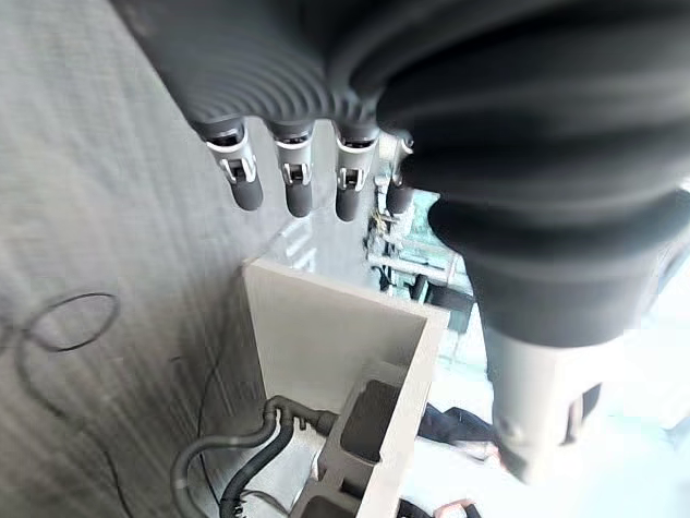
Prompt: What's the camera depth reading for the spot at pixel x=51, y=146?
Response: I'd estimate 61.2 cm.

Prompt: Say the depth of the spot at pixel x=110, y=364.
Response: I'd estimate 80.4 cm.

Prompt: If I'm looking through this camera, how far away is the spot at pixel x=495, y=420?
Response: About 14.7 cm from the camera.

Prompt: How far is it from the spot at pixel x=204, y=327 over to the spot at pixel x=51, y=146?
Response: Estimated: 62.0 cm.

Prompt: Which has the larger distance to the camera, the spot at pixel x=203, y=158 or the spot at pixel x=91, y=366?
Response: The spot at pixel x=203, y=158 is the more distant one.

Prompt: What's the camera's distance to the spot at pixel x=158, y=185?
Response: I'd estimate 81.9 cm.

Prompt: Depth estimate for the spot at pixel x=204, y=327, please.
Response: 107.2 cm or so.

